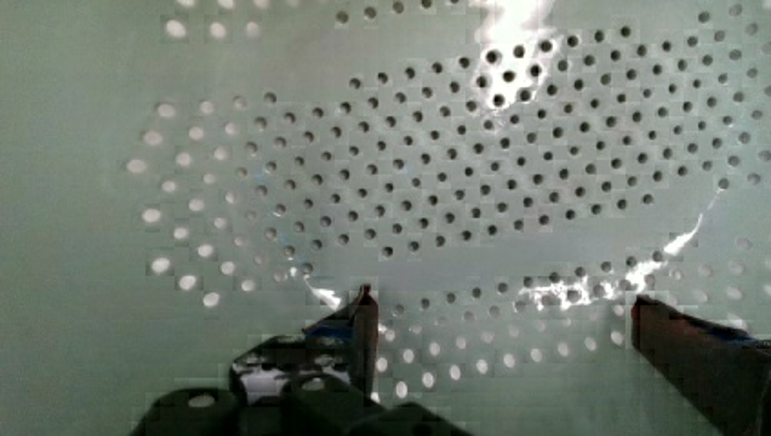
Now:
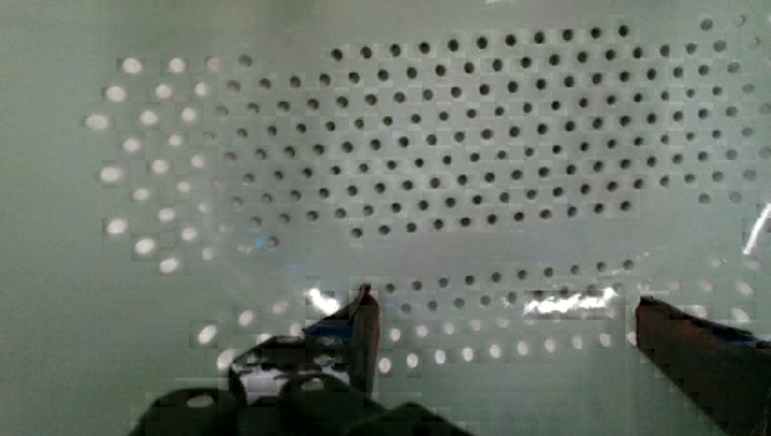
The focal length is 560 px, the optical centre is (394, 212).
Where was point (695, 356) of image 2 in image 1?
on the gripper
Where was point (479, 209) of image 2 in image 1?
out of view
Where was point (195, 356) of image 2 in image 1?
out of view
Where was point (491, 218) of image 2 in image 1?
out of view
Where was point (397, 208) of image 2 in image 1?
out of view
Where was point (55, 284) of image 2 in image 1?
out of view
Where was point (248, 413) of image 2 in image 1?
on the gripper
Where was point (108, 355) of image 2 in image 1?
out of view
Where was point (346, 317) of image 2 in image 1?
on the gripper
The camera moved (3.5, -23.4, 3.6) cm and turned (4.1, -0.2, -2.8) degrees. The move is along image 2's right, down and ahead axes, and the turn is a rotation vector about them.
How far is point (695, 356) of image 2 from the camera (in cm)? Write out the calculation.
In image 1: it moves with the camera, so can't triangulate
Depth ≈ 14.1 cm
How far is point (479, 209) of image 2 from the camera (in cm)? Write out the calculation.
In image 1: out of view, so can't triangulate
Depth ≈ 17.7 cm
